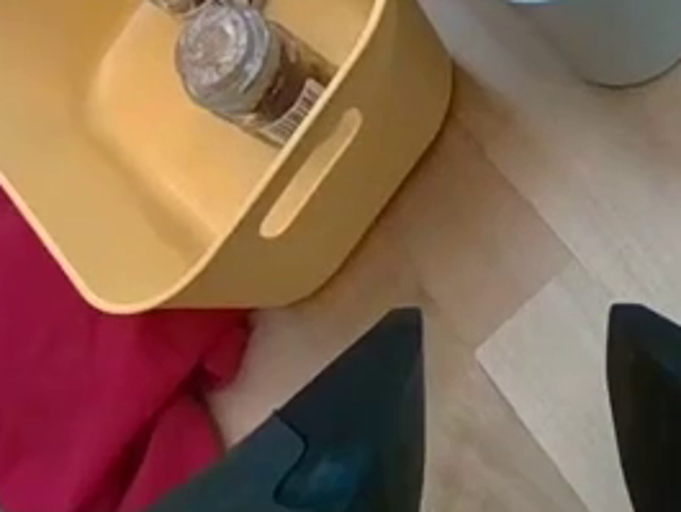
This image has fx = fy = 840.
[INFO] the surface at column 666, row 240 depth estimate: 251 millimetres.
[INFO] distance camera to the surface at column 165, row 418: 315 millimetres.
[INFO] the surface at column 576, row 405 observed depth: 256 millimetres.
